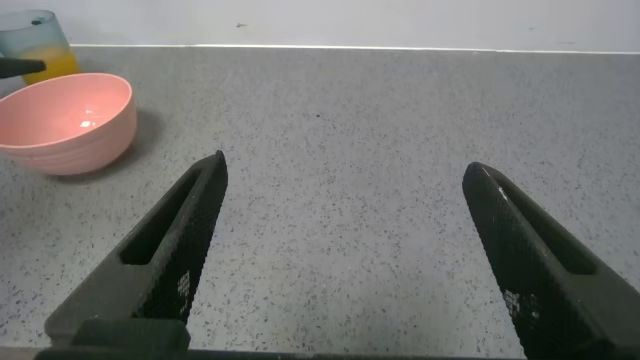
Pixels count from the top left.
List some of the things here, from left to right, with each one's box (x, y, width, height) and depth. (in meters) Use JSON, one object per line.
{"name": "pink bowl", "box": [0, 73, 137, 102], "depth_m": 0.405}
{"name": "glass cup", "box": [0, 10, 79, 74], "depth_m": 0.440}

